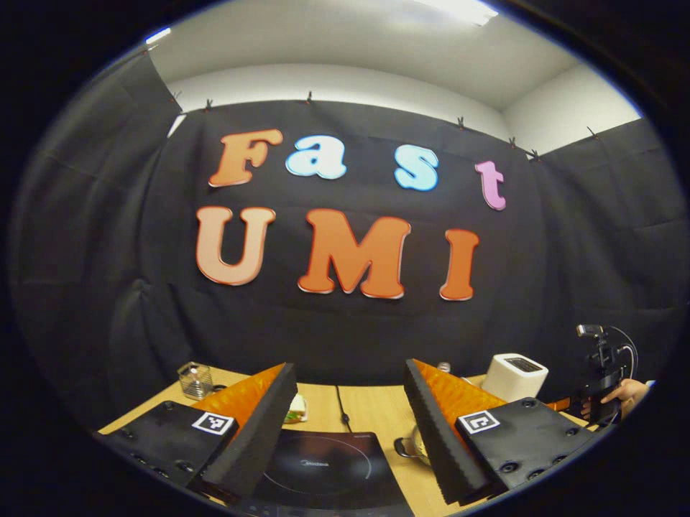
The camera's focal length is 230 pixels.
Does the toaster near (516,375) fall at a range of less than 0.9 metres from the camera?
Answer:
Yes.
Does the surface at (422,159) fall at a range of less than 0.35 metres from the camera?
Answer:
No.
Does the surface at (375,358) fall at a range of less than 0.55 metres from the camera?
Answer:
No.
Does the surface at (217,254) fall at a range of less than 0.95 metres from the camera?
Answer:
Yes.
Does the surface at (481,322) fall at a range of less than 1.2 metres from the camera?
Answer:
Yes.
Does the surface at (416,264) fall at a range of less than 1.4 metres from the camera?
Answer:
Yes.
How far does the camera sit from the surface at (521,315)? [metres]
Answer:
0.735 metres.
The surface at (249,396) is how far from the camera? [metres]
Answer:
0.096 metres.
